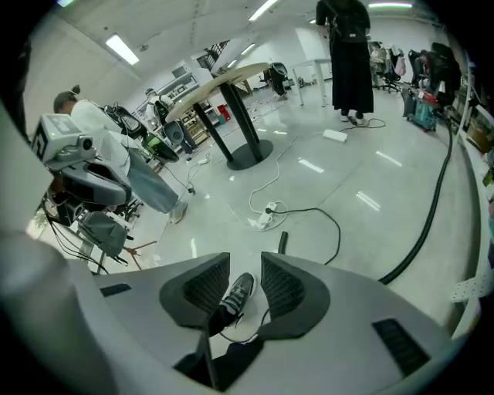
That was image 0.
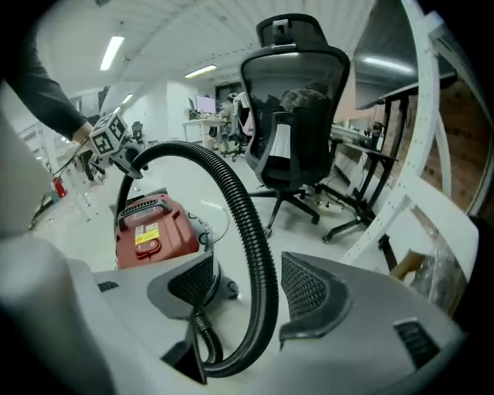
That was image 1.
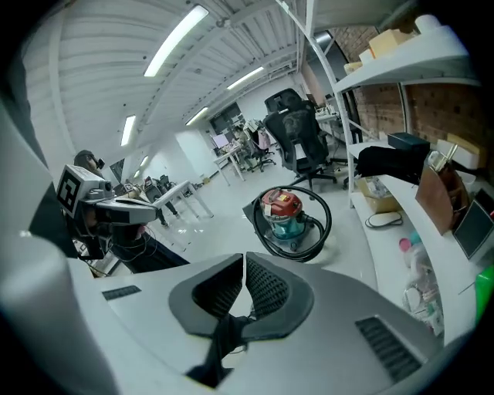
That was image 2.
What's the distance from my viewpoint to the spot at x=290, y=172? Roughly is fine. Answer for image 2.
about 2136mm
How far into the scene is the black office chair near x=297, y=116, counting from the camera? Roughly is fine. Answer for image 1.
about 457mm
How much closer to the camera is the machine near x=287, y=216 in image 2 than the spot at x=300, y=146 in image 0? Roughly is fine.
223mm
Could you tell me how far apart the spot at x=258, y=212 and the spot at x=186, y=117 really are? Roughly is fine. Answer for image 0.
about 3833mm
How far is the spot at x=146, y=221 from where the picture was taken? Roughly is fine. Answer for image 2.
about 164mm
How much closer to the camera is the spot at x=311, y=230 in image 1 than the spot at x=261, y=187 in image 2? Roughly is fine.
1390mm
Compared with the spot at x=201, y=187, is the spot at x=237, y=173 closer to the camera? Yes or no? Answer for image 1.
no
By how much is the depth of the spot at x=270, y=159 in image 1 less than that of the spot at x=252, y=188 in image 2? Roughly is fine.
1734mm
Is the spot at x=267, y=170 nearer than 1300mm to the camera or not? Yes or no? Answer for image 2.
no
